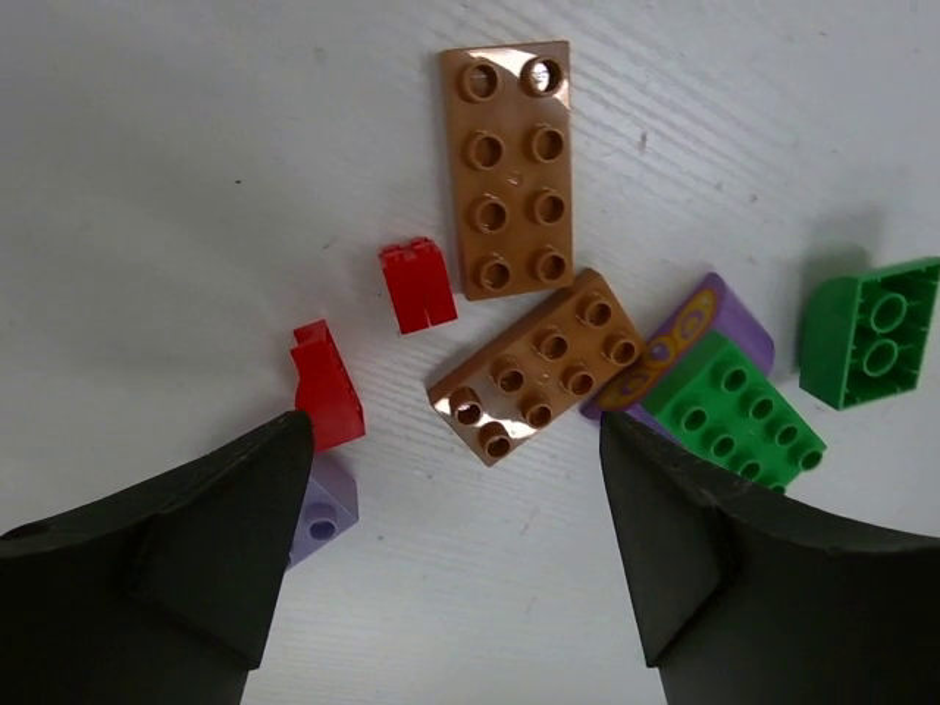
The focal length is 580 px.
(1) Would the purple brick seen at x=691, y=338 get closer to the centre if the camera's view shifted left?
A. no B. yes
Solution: A. no
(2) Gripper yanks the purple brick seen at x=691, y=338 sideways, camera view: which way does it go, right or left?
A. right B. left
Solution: B. left
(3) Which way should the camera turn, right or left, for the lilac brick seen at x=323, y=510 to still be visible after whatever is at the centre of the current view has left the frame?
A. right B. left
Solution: B. left
